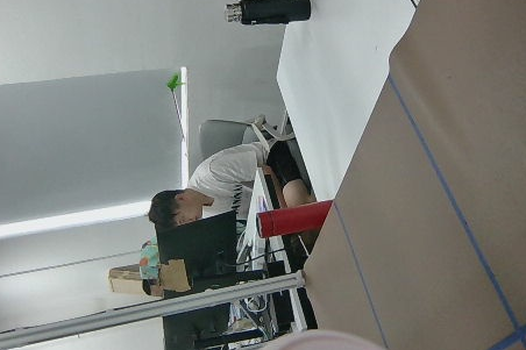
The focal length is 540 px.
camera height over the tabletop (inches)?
Approximately 15.3 in.

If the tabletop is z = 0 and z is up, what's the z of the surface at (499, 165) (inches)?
Approximately 0.0 in.

